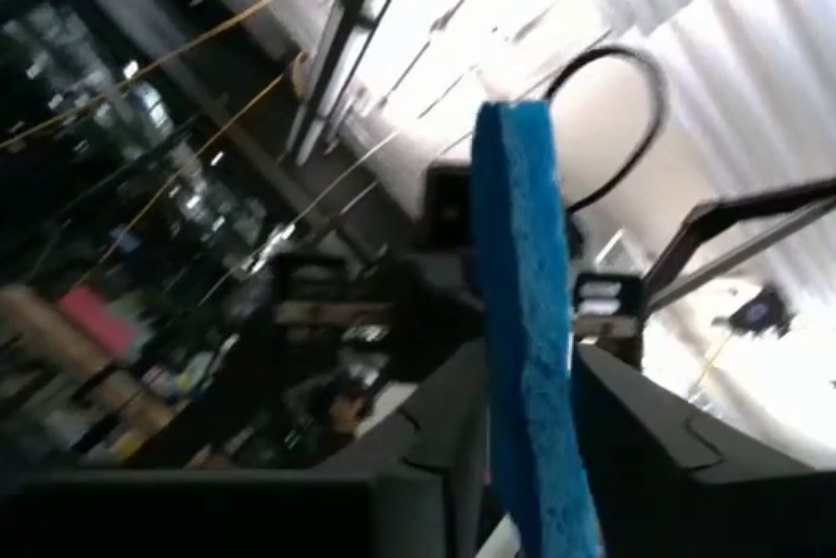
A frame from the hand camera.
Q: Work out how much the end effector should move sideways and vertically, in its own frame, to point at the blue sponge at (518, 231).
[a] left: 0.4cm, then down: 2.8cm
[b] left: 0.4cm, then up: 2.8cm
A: b
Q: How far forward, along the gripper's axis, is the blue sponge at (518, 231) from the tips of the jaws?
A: 0.7cm
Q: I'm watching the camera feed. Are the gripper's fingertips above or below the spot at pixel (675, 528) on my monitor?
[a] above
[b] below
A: a
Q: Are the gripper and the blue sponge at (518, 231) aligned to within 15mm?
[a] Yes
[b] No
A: b
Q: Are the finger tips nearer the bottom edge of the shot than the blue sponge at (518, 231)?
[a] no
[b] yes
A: b
